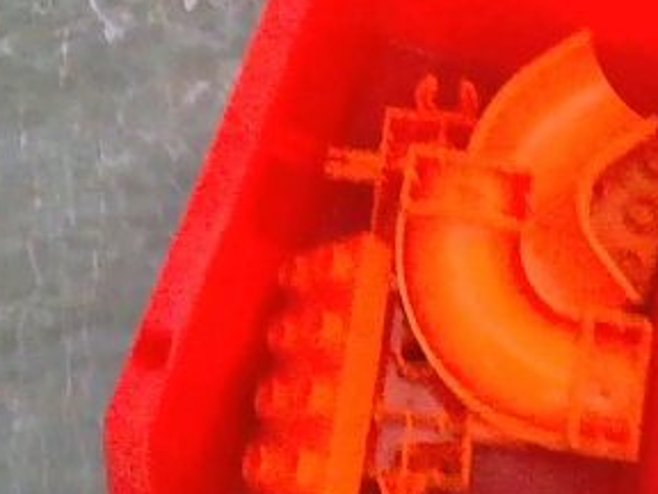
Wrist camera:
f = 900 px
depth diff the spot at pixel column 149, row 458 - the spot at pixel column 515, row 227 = -3.5 centimetres.
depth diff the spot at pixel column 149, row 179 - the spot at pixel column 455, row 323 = 6.1 centimetres.
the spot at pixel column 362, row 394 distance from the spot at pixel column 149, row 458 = 5.3 centimetres.
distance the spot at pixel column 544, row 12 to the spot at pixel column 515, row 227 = 5.7 centimetres.
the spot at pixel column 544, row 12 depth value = 22.3 centimetres.
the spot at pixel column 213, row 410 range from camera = 20.6 centimetres.
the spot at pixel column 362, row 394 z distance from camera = 21.0 centimetres.
